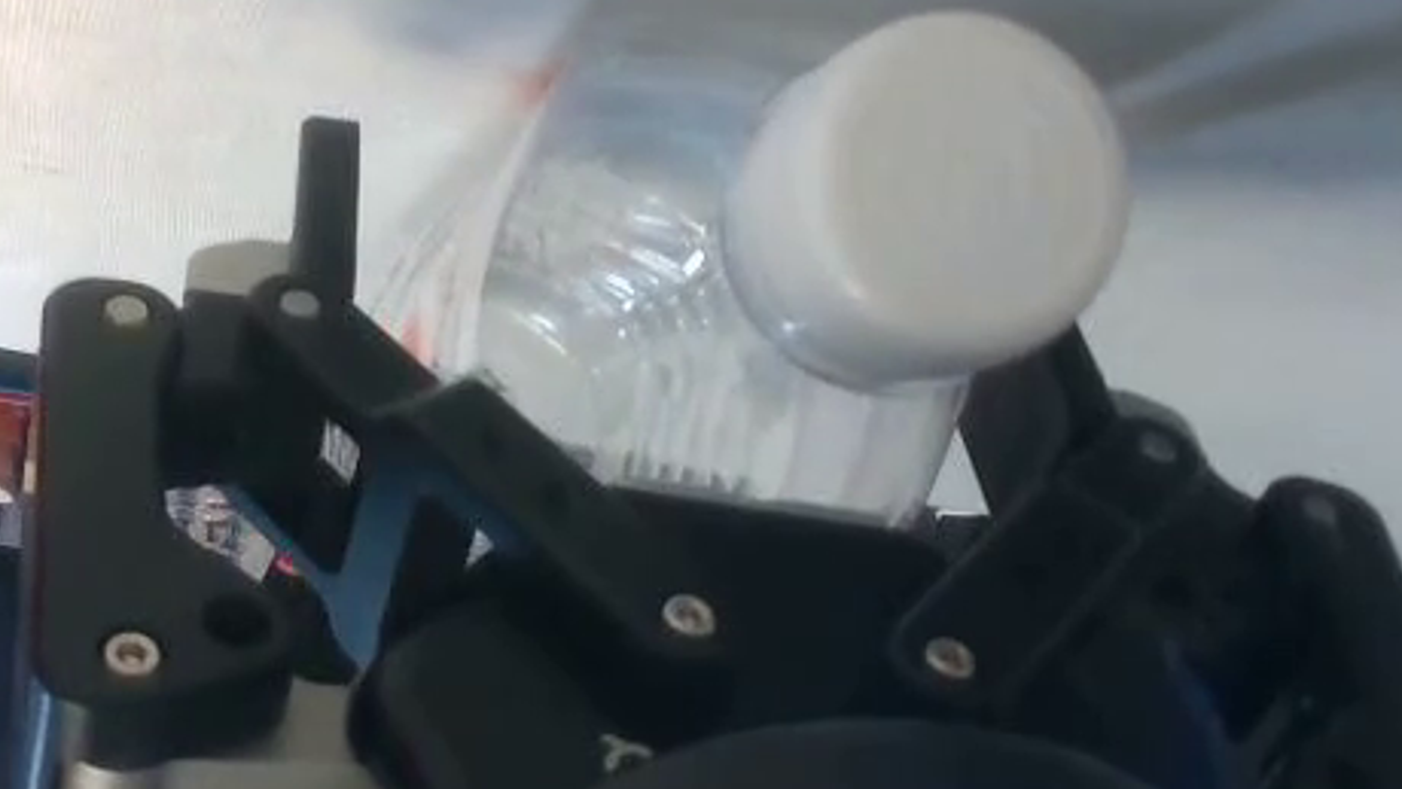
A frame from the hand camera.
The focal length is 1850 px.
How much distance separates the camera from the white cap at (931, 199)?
The white cap at (931, 199) sits about 17.9cm away.
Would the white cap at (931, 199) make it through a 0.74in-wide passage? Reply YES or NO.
NO
